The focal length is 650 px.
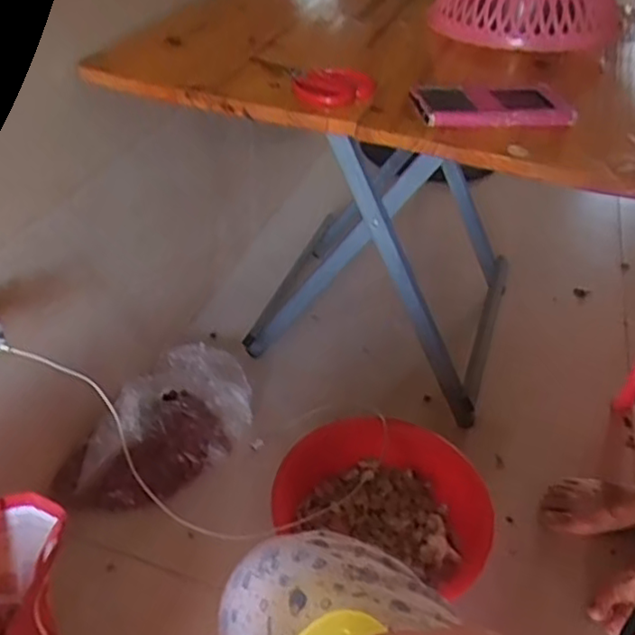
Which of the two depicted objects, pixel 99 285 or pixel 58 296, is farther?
pixel 99 285

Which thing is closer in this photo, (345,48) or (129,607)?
(129,607)

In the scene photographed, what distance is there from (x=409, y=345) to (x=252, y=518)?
0.475 meters

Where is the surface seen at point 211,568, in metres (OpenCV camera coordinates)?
(-0.140, 0.333, 0.857)

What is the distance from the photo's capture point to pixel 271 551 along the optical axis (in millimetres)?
420

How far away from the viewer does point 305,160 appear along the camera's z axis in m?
1.336

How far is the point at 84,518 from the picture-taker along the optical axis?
34.02 inches

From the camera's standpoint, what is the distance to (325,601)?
15.10 inches

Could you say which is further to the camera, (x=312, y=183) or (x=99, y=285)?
(x=312, y=183)

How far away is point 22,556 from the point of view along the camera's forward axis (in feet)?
2.027

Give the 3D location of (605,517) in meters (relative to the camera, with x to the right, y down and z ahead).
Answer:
(0.414, 0.287, 0.928)

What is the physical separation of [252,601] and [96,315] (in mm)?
635

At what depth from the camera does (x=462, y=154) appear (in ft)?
2.090

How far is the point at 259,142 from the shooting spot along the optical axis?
4.330 feet

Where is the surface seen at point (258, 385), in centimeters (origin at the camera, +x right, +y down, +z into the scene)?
(-11.1, 12.8, 121.8)

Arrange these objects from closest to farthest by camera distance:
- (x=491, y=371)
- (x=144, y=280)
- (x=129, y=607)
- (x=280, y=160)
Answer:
(x=129, y=607)
(x=144, y=280)
(x=280, y=160)
(x=491, y=371)

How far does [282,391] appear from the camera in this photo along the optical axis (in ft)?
4.004

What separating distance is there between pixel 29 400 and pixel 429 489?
0.557 m

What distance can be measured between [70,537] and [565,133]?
774mm

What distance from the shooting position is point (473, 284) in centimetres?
142.1

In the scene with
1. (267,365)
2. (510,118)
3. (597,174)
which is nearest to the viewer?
(597,174)

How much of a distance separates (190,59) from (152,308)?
0.444 m

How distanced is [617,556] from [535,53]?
0.701 m
